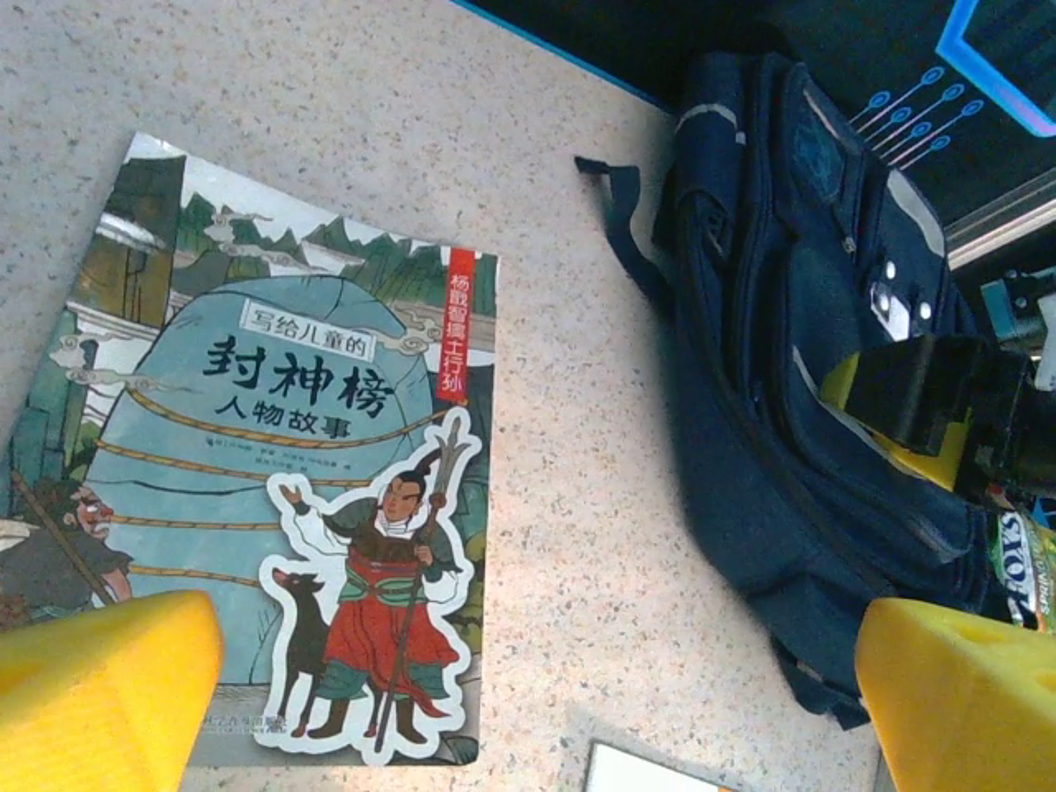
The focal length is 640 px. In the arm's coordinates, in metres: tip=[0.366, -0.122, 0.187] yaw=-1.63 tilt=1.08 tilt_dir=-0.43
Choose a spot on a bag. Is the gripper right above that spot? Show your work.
Bag: pixel (809, 246)
Where the gripper would land: (260, 687)
Error right in the image ≈ 0.281 m
Error up in the image ≈ 0.278 m
Image right, in the arm's axes = (cos(yaw), sin(yaw)) = (cos(-1.63), sin(-1.63)) = (-0.059, -0.998)
Image up, in the arm's axes = (-sin(yaw), cos(yaw)) = (0.998, -0.059)
Move = error right × image right + error up × image up = 0.281 × (-0.059, -0.998) + 0.278 × (0.998, -0.059) = (0.261, -0.297) m
Target = tip + move = (0.366, -0.122) + (0.261, -0.297) = (0.627, -0.419) m
Distance to move = √(0.261² + (-0.297)²) = 0.395 m
Lined up (within 0.02 m)? 0.395 ≥ 0.02, so no
